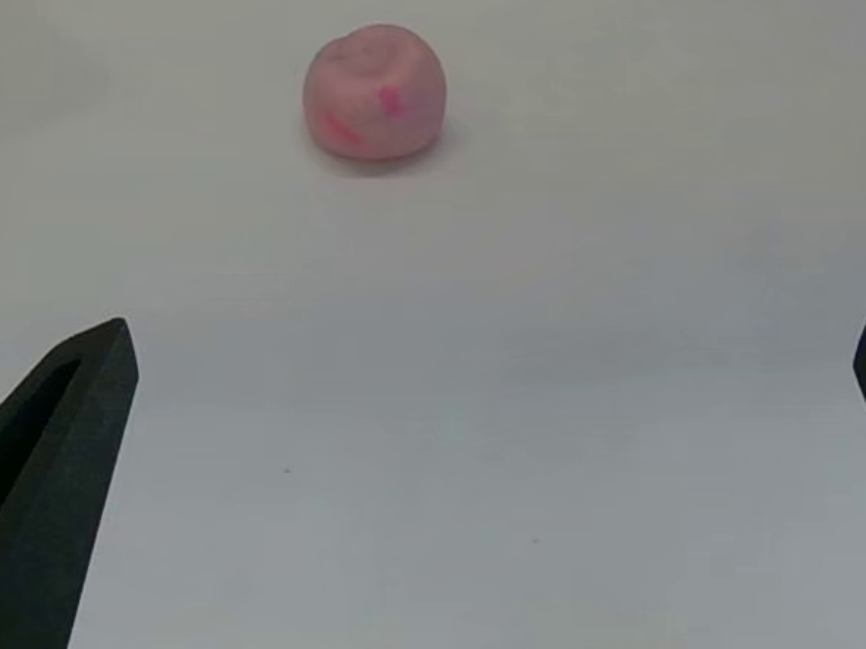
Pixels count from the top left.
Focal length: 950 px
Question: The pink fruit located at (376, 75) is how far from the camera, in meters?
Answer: 0.390 meters.

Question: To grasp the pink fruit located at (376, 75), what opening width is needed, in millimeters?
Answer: roughly 59 millimeters

